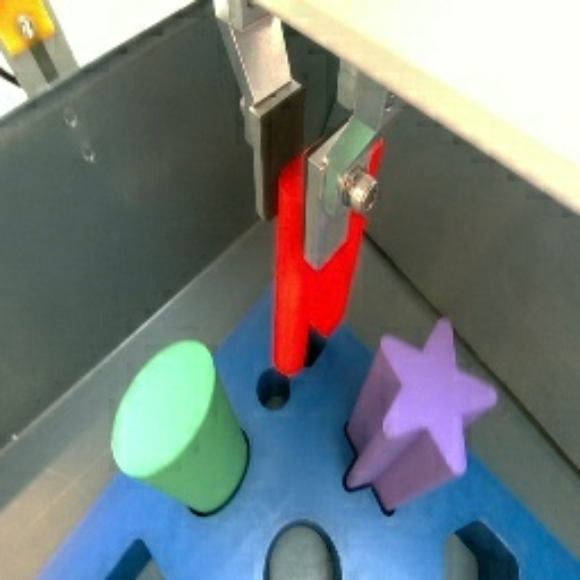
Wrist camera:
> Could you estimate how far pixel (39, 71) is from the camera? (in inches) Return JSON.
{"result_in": 9.7}
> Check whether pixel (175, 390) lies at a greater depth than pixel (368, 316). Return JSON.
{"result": false}
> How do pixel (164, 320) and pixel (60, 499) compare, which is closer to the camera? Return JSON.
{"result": "pixel (60, 499)"}
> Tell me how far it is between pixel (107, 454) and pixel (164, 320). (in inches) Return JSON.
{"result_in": 3.5}
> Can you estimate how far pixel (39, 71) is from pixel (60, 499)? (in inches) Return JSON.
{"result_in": 9.1}
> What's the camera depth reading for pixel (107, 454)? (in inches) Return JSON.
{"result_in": 10.5}
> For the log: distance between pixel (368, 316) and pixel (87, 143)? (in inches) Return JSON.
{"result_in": 9.2}
